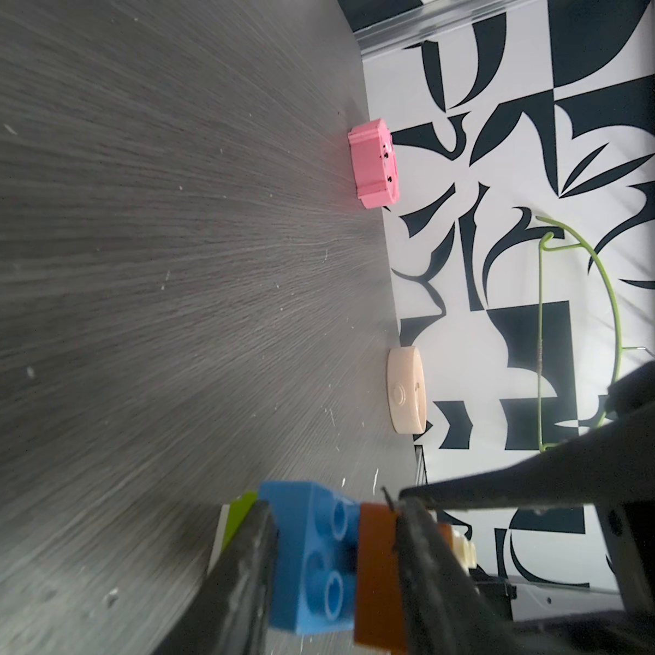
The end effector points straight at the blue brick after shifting 0.3 centimeters left and 0.3 centimeters up.
